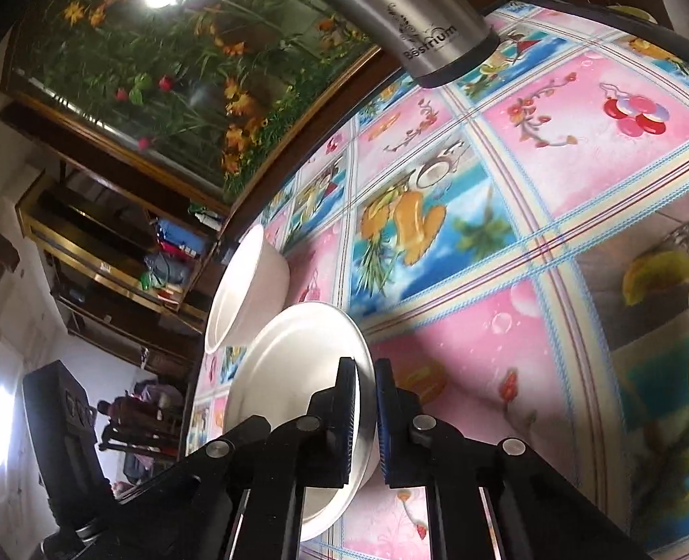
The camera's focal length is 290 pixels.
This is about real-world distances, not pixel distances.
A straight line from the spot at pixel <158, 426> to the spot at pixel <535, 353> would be 3.5 meters long.
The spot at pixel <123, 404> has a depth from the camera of 2.3 meters.
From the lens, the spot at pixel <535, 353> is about 0.1 meters away.
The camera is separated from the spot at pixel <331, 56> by 0.9 meters.
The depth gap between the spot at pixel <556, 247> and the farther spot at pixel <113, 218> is 1.7 meters.
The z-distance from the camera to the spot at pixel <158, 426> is 2.5 meters.
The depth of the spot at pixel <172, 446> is 2.6 meters.
